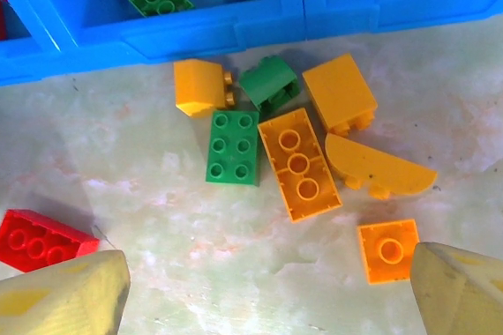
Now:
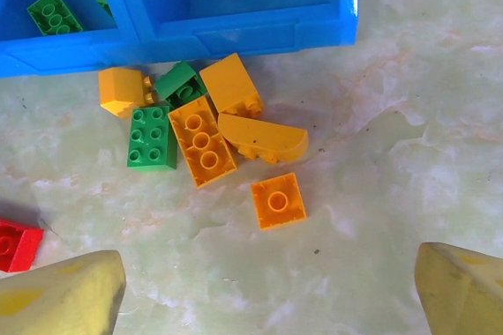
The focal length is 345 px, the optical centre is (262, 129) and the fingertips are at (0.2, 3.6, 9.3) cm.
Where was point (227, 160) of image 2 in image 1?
[329, 192]
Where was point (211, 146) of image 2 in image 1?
[310, 172]
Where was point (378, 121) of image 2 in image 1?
out of view
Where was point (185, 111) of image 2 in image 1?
[280, 124]
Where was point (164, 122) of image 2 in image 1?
[252, 132]
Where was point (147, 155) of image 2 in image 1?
[232, 171]
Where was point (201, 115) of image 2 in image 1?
[299, 132]
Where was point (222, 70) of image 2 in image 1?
[332, 76]
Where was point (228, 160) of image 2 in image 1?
[332, 192]
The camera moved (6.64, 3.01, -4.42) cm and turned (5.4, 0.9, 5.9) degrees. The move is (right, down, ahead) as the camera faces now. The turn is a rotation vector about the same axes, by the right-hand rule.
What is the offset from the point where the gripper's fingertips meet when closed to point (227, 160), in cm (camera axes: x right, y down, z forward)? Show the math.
Same point in image 1: (329, 192)
Lens distortion: small
Without the rotation = (329, 192) rotated by (-5.4, -0.9, -5.9) degrees = (333, 219)
Parallax in x = 333 − 227 = 106 px
Pixels from centre = 333 − 262 = 71 px
Depth = (focal length × move right − pixels from centre × move ahead) / parallax = (345 × 6.64 − 71 × (-4.42)) / 106 = (2290.8 − (-313.82)) / 106 = 2604.62 / 106 = 24.6 cm
Right of the camera = (x − centre x) × depth / focal length = (227 − 262) × 24.6 / 345 = -2.5 cm
Down from the camera = (y − centre y) × depth / focal length = (160 − 129) × 24.6 / 345 = 2.2 cm
From the fingertips = (right, down, depth) − fingertips = (-2.5, 2.2, 24.6) − (0.2, 3.6, 9.3) = (-2.7, -1.4, 15.3) cm
Would the fingertips close on that exact spot? no
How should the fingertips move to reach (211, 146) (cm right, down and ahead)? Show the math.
Same point in image 1: (310, 172)
Lens distortion: small
Without the rotation = (310, 172) rotated by (-5.4, -0.9, -5.9) degrees = (311, 200)
Parallax in x = 311 − 211 = 100 px
Pixels from centre = 311 − 262 = 49 px
Depth = (focal length × move right − pixels from centre × move ahead) / parallax = (345 × 6.64 − 49 × (-4.42)) / 100 = (2290.8 − (-216.58)) / 100 = 2507.38 / 100 = 25.1 cm
Right of the camera = (x − centre x) × depth / focal length = (211 − 262) × 25.1 / 345 = -3.7 cm
Down from the camera = (y − centre y) × depth / focal length = (146 − 129) × 25.1 / 345 = 1.2 cm
From the fingertips = (right, down, depth) − fingertips = (-3.7, 1.2, 25.1) − (0.2, 3.6, 9.3) = (-3.9, -2.4, 15.8) cm
Would the fingertips close on that exact spot? no
